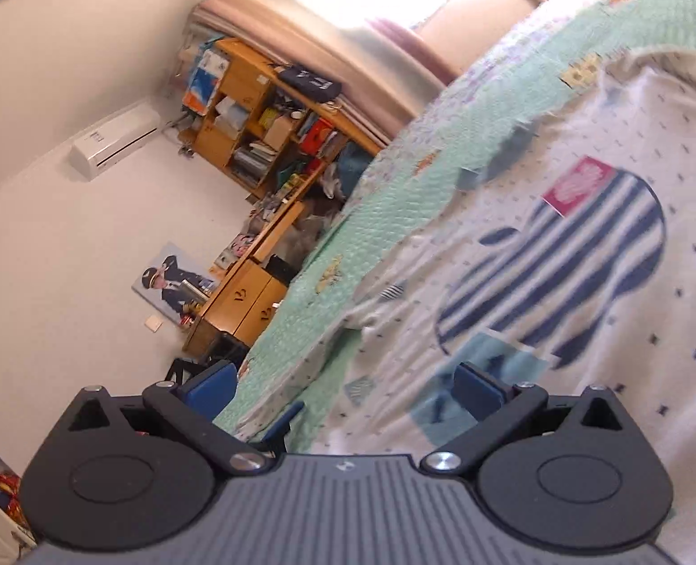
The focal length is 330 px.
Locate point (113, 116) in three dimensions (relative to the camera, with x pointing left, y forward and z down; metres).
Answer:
(1.960, 2.027, -1.400)

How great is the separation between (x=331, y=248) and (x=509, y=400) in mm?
792

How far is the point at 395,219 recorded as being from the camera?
53.6cm

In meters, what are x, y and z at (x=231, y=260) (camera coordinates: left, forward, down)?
(0.795, 2.193, -0.153)

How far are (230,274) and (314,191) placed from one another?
115.1cm

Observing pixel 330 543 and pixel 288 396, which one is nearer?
pixel 330 543

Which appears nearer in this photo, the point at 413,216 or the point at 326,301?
the point at 413,216

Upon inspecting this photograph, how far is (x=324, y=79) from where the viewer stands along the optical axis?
205.8 cm

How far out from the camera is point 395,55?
6.053 feet

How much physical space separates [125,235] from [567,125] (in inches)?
91.38

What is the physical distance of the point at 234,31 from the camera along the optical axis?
1938 millimetres

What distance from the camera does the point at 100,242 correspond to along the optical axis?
170.6cm

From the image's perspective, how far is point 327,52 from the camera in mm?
1951

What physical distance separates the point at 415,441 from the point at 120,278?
2107mm

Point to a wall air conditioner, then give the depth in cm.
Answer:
(116, 138), 189.5 cm

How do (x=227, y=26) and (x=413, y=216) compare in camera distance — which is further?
(x=227, y=26)

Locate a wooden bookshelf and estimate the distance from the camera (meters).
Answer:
(265, 122), 2.272 meters

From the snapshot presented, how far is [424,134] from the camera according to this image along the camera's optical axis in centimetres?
91.0

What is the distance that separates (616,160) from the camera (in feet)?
0.49
